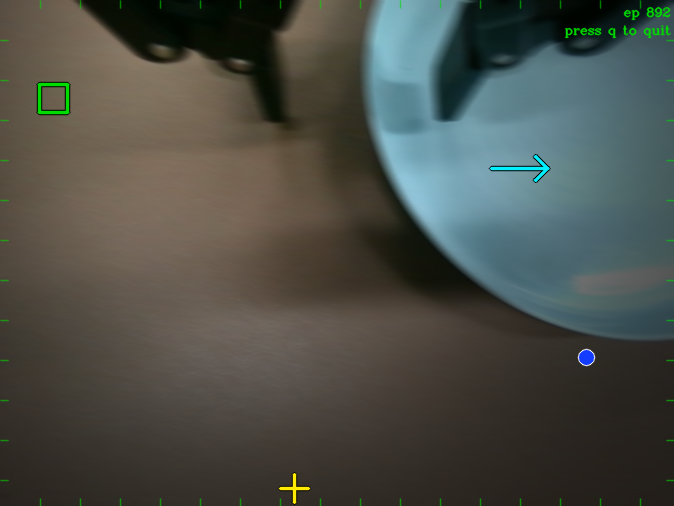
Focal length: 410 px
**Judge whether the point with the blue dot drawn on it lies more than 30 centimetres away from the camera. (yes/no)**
No.

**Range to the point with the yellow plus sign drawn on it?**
That's 13.9 centimetres.

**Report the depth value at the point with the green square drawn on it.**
The camera is 15.6 centimetres from the point with the green square drawn on it.

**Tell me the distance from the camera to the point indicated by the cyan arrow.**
Somewhere near 16.0 centimetres.

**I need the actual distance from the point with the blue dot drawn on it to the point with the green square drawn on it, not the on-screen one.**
It comes to 22.6 centimetres.

